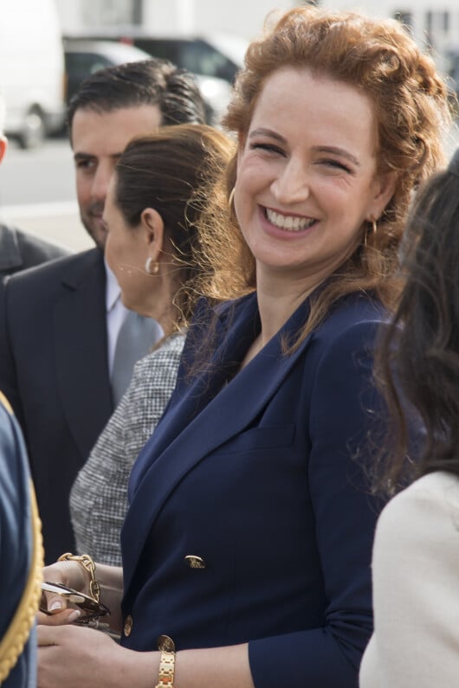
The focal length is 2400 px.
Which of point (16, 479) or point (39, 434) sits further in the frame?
point (39, 434)

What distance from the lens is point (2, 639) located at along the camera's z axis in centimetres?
289

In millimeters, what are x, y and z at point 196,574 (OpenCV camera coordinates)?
(-57, 392, 4088)

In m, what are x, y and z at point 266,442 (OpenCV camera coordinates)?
(0.06, 0.16, 3.95)

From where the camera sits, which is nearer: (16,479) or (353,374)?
(16,479)

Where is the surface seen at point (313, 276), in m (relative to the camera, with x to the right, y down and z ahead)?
(0.16, -0.13, 4.46)

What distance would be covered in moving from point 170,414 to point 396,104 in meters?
0.81

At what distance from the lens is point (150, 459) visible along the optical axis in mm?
4505

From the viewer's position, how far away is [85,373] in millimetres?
6763

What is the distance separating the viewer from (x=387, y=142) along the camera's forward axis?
435 centimetres

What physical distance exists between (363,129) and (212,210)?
47.6 inches

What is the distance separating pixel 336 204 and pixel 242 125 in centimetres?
47

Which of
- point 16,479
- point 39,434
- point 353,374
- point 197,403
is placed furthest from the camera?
point 39,434

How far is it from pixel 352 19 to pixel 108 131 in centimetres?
345

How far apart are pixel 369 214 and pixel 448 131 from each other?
12.9 inches

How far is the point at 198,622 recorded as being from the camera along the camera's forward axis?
4080 mm

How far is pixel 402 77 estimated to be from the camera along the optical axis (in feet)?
14.2

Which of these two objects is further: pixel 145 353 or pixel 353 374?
pixel 145 353

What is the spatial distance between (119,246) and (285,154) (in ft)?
5.30

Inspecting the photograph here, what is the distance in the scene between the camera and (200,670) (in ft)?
12.9

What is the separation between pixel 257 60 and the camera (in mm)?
4533

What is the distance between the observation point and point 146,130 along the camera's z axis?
7.88 metres

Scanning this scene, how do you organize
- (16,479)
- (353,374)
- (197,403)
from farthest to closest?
(197,403) > (353,374) > (16,479)
